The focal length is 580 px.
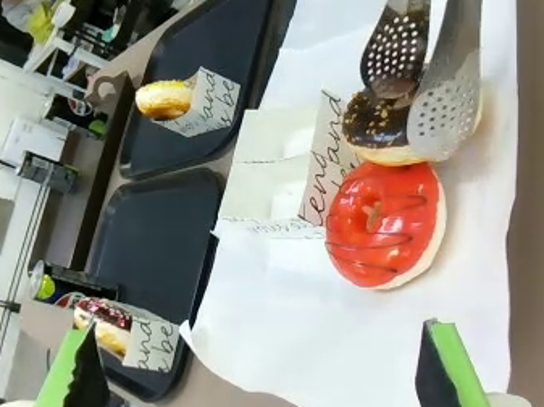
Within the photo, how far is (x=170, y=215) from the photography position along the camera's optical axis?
70.1 centimetres

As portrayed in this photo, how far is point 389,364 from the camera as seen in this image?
344mm

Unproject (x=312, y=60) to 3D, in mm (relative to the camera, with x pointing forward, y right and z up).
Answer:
(526, 38, 131)

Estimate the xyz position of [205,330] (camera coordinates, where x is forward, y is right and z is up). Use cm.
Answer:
(50.1, -5.7, -11.1)

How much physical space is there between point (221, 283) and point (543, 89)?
307 millimetres

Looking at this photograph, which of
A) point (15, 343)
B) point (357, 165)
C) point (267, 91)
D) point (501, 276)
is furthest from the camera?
point (15, 343)

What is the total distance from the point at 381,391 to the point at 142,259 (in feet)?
1.483

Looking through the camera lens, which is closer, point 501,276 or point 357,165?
point 501,276

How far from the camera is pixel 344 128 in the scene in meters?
0.391

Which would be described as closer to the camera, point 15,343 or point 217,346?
point 217,346

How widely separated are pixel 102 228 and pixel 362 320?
58.2cm

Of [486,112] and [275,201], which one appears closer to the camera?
[486,112]

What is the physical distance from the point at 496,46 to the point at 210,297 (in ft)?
1.040

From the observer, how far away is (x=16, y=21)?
340.2 centimetres

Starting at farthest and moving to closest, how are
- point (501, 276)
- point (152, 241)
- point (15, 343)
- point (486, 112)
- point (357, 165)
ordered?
point (15, 343) → point (152, 241) → point (357, 165) → point (486, 112) → point (501, 276)

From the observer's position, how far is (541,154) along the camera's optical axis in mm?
333

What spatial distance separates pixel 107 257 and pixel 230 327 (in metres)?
0.402

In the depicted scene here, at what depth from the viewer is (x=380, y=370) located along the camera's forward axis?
347 millimetres

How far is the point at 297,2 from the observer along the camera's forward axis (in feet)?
1.916

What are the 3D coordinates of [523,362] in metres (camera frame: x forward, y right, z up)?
(0.301, 0.142, -0.090)

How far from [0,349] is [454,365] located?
15.272ft

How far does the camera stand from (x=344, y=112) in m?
0.403

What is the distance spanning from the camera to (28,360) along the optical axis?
396.9 cm
